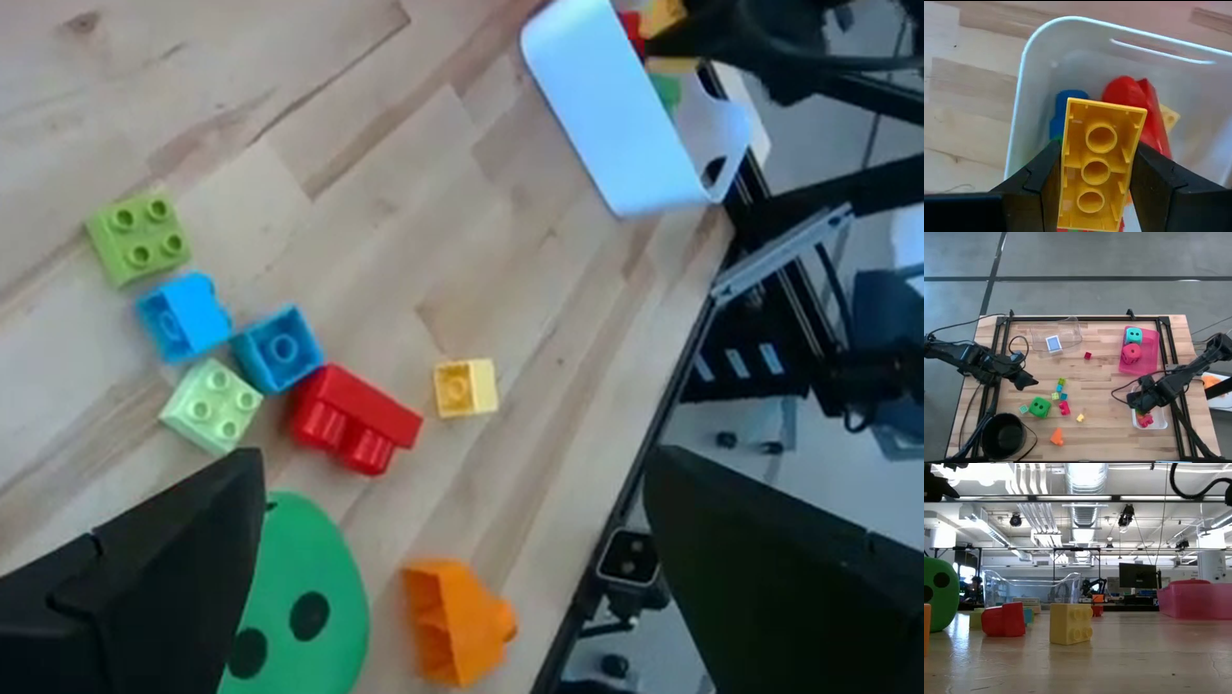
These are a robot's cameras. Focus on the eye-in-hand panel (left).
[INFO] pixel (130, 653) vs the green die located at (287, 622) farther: the green die located at (287, 622)
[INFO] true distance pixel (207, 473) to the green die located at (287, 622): 16.8 cm
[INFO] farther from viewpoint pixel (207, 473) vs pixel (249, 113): pixel (249, 113)
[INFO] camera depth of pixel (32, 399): 25.5 cm
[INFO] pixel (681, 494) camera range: 9.8 cm
